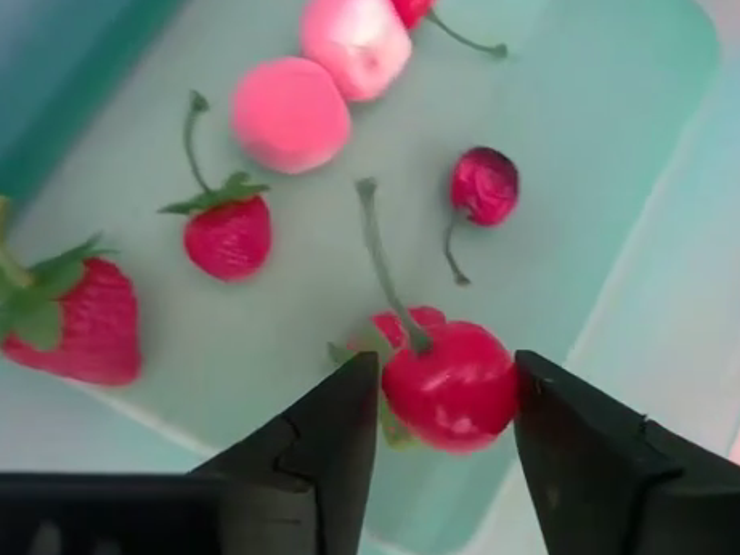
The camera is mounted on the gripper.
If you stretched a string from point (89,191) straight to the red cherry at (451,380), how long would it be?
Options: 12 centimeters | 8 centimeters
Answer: 12 centimeters
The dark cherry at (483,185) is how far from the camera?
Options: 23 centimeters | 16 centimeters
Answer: 16 centimeters
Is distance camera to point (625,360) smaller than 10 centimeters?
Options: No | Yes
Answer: No
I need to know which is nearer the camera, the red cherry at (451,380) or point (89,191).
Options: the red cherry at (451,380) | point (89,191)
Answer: the red cherry at (451,380)
